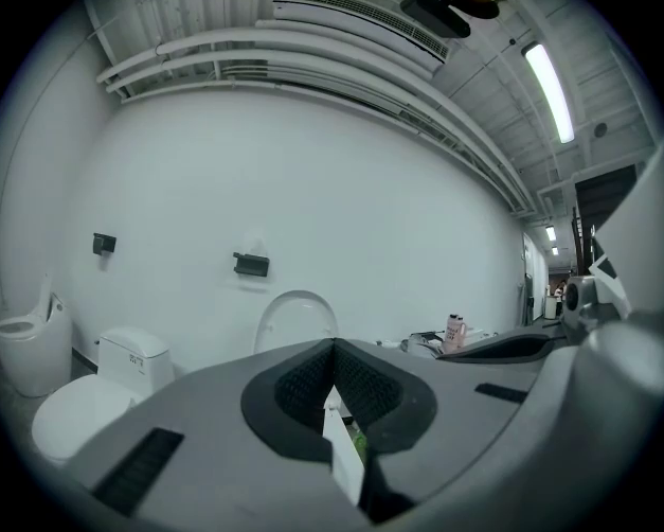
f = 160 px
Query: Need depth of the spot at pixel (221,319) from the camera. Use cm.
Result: 73.5 cm
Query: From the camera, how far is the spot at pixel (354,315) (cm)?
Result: 93.7 cm
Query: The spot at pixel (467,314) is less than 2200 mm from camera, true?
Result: yep
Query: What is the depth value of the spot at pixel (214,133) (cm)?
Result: 75.9 cm
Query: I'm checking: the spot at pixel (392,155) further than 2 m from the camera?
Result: nope
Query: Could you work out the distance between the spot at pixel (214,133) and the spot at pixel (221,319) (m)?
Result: 1.236 m
